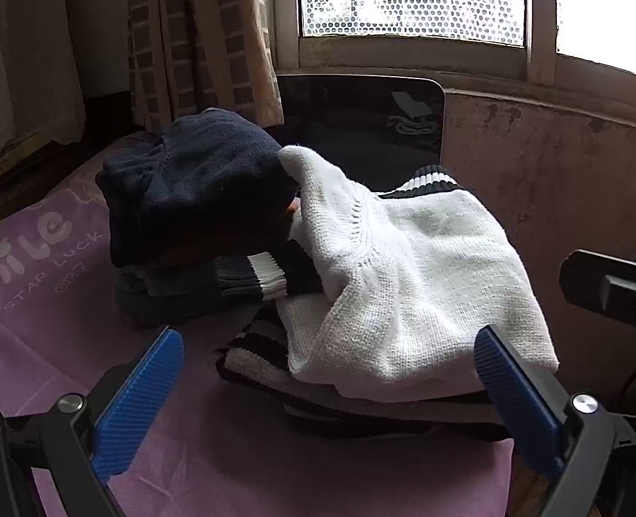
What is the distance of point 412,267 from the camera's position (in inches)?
8.54

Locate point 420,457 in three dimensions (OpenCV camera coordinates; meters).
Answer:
(0.063, 0.127, 0.192)

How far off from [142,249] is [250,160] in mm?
118

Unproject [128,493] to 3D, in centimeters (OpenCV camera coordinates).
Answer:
(-12.4, 15.7, 17.1)

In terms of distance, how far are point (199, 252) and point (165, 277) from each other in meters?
0.040

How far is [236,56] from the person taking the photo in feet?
1.652

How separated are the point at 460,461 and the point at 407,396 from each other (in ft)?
0.258

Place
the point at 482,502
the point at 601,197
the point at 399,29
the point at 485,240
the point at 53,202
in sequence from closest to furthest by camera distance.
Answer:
1. the point at 482,502
2. the point at 485,240
3. the point at 53,202
4. the point at 601,197
5. the point at 399,29

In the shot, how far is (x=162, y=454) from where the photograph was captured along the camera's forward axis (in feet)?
0.650

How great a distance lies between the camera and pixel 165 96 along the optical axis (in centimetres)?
55.7

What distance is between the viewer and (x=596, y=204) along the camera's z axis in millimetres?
519

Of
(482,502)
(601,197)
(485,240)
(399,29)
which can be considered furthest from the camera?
(399,29)

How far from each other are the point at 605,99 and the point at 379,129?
0.490m

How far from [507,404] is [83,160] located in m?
0.948

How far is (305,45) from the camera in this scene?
69.7 cm

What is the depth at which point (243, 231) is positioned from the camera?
10.87 inches

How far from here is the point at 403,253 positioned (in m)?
0.220

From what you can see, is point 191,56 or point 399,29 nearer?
point 191,56

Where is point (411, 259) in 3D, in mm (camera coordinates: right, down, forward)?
(61, 1, 226)

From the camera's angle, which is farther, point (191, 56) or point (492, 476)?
point (191, 56)

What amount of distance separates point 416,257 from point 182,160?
206 millimetres

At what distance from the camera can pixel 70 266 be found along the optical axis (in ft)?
1.232

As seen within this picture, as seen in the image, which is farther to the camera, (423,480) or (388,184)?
(388,184)
